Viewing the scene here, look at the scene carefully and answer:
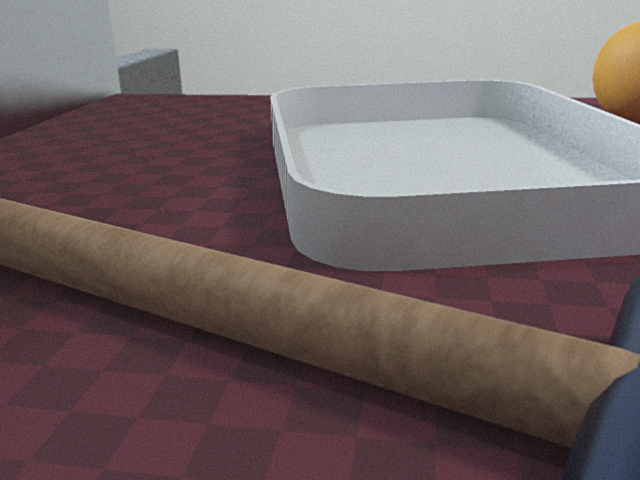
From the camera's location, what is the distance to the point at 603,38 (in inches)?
100.82

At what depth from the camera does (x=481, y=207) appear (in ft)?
0.781

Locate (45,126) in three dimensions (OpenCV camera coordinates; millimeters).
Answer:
(-209, -86, 492)

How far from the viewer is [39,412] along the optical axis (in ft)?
0.556

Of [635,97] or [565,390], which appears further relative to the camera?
[635,97]

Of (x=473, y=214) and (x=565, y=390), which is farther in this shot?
(x=473, y=214)

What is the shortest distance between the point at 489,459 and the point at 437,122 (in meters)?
0.344

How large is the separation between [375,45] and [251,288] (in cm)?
307.9

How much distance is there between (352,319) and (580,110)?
0.896ft

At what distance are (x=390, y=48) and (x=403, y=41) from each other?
2.95 inches

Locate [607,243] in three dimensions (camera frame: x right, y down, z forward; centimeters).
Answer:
(11.1, 0.1, 25.0)

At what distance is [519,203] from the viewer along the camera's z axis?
239 mm

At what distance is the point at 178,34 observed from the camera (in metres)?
3.742

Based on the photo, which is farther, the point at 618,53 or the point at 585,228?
the point at 618,53

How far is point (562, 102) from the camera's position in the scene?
1.309 feet

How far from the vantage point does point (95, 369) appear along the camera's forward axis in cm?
18.7

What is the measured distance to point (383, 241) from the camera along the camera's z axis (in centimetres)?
24.0
